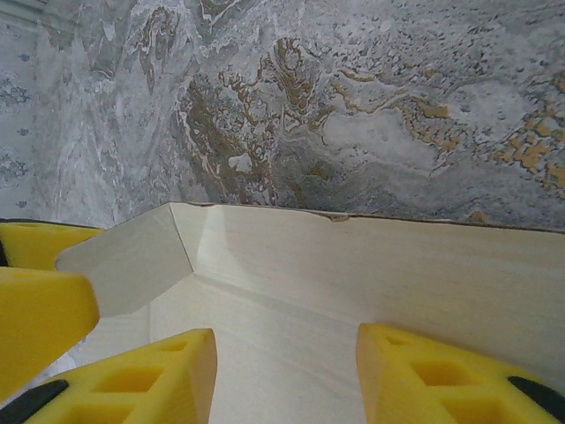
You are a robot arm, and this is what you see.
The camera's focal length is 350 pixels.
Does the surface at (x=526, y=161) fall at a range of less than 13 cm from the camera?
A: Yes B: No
A
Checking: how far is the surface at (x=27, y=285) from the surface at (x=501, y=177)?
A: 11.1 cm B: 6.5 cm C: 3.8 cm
A
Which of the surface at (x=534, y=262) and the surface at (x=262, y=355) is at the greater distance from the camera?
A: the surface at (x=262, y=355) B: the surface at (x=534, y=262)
A
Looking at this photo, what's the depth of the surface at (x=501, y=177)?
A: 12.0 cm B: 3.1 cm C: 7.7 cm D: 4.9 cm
C
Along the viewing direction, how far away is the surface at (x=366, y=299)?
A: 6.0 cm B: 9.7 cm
B
